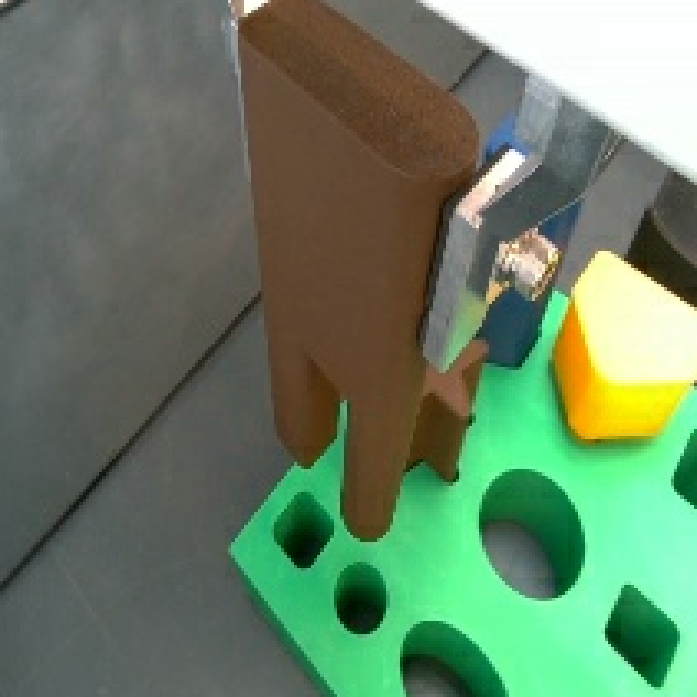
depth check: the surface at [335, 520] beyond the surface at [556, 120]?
yes

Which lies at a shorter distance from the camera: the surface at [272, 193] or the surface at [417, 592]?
the surface at [272, 193]

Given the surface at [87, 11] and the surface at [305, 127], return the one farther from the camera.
the surface at [87, 11]

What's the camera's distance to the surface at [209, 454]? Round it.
roughly 35 cm

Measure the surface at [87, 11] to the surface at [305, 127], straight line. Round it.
roughly 29 cm

